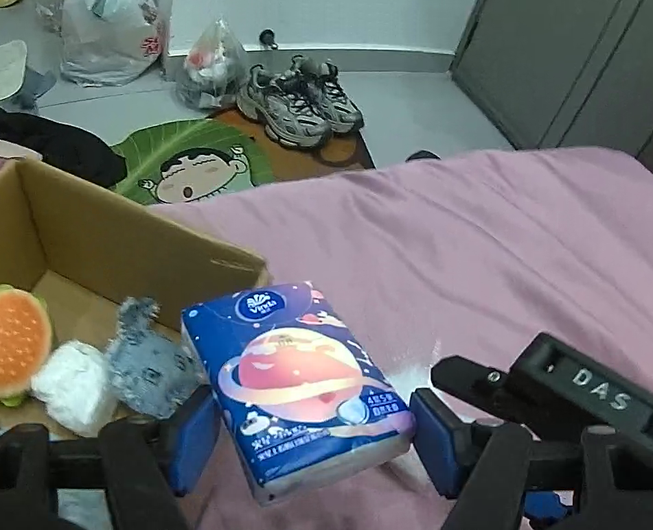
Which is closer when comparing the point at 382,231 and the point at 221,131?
the point at 382,231

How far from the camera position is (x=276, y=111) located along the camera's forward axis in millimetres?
1088

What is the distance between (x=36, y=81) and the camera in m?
1.085

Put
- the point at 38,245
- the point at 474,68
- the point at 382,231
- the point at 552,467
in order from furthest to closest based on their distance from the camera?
the point at 474,68
the point at 382,231
the point at 38,245
the point at 552,467

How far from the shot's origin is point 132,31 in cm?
103.4

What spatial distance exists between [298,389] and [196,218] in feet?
0.792

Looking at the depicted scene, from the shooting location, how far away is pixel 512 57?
1308 mm

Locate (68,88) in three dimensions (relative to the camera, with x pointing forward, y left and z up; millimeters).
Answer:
(1106, 640, 446)

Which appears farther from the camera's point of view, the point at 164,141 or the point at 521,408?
the point at 164,141

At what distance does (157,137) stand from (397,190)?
2.650 feet

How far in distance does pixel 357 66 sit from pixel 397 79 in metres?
0.133

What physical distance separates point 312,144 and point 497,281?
80.0 centimetres

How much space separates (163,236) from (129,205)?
0.022 metres

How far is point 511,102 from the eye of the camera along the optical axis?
135.2 cm

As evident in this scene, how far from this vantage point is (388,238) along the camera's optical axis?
36.9 cm

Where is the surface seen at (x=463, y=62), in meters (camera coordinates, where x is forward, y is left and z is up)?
(1.496, -0.435, 0.646)

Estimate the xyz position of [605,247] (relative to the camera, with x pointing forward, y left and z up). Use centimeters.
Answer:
(41.3, -25.2, 1.7)

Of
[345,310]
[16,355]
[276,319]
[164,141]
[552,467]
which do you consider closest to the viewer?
[552,467]

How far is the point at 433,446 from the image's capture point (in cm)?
11.8

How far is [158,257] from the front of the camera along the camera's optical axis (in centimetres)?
24.1

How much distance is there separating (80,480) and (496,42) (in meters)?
1.542

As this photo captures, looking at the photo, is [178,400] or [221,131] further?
[221,131]

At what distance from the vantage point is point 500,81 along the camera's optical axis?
1.371 m
